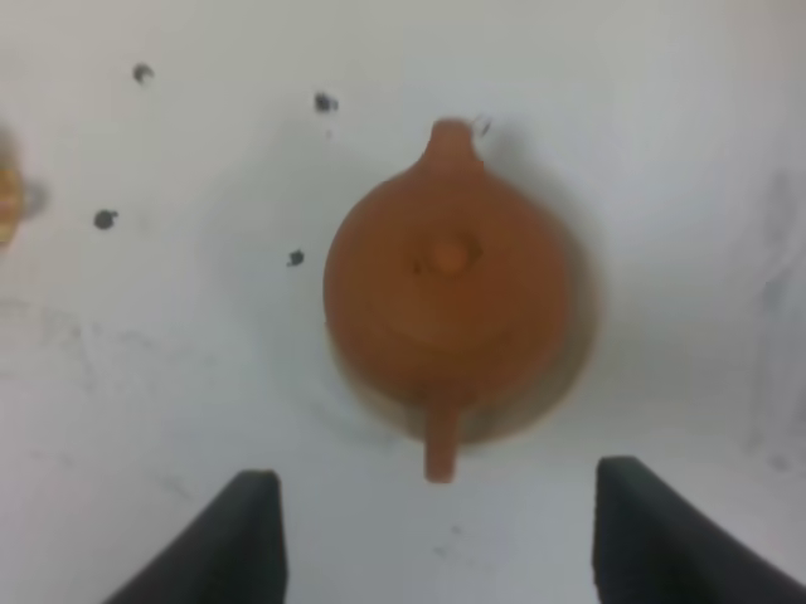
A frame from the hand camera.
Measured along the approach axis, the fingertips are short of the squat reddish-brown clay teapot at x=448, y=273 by 12.5 cm.
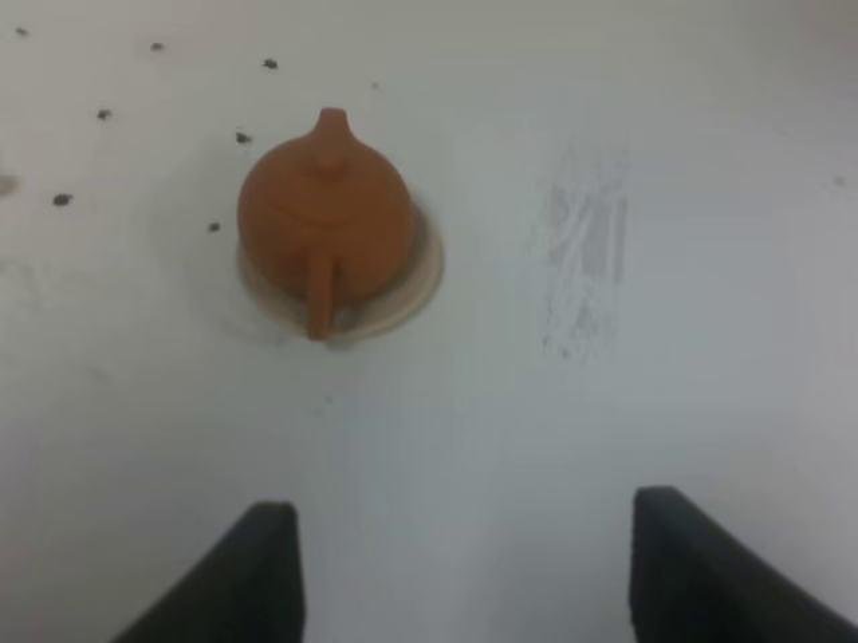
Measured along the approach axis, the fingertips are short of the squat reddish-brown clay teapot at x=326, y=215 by 27.3 cm.
